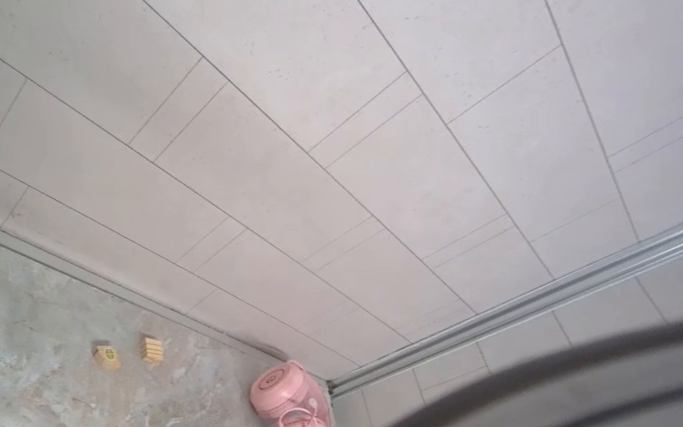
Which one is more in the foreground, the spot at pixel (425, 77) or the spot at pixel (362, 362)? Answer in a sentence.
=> Between the spot at pixel (425, 77) and the spot at pixel (362, 362), the one more in the foreground is the spot at pixel (425, 77).
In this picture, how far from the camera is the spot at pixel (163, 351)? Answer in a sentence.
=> In this image, the depth of the spot at pixel (163, 351) is roughly 63.5 centimetres.
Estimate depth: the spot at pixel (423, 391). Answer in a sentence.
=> The image puts the spot at pixel (423, 391) at a depth of 98.5 centimetres.
